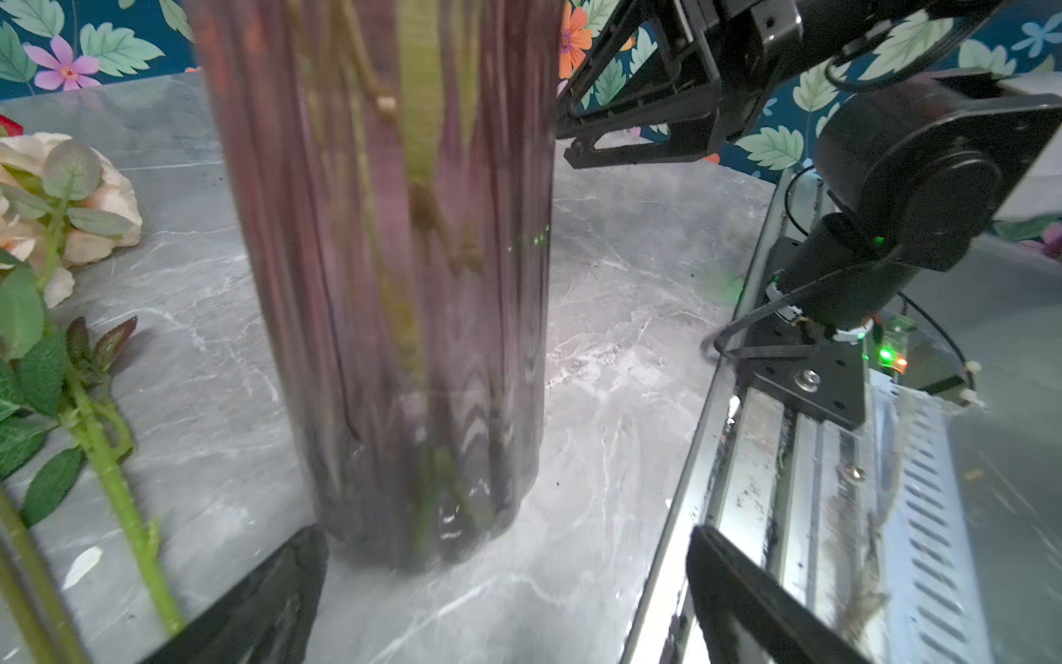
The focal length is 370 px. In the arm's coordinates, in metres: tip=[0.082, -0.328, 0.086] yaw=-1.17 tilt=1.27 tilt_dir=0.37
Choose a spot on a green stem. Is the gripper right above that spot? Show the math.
Green stem: pixel (86, 432)
Going straight down, the gripper lands at: (485, 621)
Error right in the picture ≈ -0.187 m
Error up in the picture ≈ 0.063 m
Picture right, in the arm's axes = (cos(yaw), sin(yaw)) = (cos(-1.17), sin(-1.17)) = (0.390, -0.921)
Picture up, in the arm's axes = (-sin(yaw), cos(yaw)) = (0.921, 0.390)
Move = error right * picture right + error up * picture up = -0.187 * (0.390, -0.921) + 0.063 * (0.921, 0.390) = (-0.015, 0.197) m
New position = tip + move = (0.082, -0.328) + (-0.015, 0.197) = (0.067, -0.131) m
Distance to move = sqrt((-0.015)^2 + 0.197^2) = 0.198 m
Lined up (within 0.02 m)? 0.198 >= 0.02, so no
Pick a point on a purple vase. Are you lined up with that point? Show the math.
Purple vase: pixel (385, 104)
Going straight down, the gripper lands at: (485, 621)
Error right in the picture ≈ -0.031 m
Error up in the picture ≈ 0.042 m
Picture right, in the arm's axes = (cos(yaw), sin(yaw)) = (cos(-1.17), sin(-1.17)) = (0.390, -0.921)
Picture up, in the arm's axes = (-sin(yaw), cos(yaw)) = (0.921, 0.390)
Move = error right * picture right + error up * picture up = -0.031 * (0.390, -0.921) + 0.042 * (0.921, 0.390) = (0.027, 0.045) m
New position = tip + move = (0.082, -0.328) + (0.027, 0.045) = (0.109, -0.283) m
Distance to move = sqrt(0.027^2 + 0.045^2) = 0.052 m
Lined up (within 0.02 m)? 0.052 >= 0.02, so no
